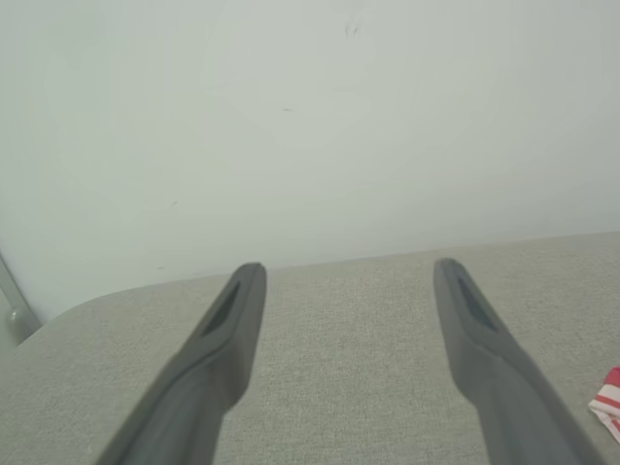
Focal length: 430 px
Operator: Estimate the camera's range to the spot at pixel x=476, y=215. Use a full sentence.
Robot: The spot at pixel x=476, y=215 has a depth from the camera of 0.649 meters.
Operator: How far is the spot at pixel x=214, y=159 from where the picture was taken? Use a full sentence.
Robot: The camera sees the spot at pixel x=214, y=159 at a depth of 0.690 meters.
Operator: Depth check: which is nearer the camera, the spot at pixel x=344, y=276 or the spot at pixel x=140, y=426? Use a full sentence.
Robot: Of the spot at pixel x=344, y=276 and the spot at pixel x=140, y=426, the lower depth value goes to the spot at pixel x=140, y=426.
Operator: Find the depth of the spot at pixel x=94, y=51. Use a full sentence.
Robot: From the lens, the spot at pixel x=94, y=51 is about 0.658 meters away.
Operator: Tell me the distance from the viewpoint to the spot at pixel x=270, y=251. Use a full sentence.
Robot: The depth of the spot at pixel x=270, y=251 is 0.735 meters.
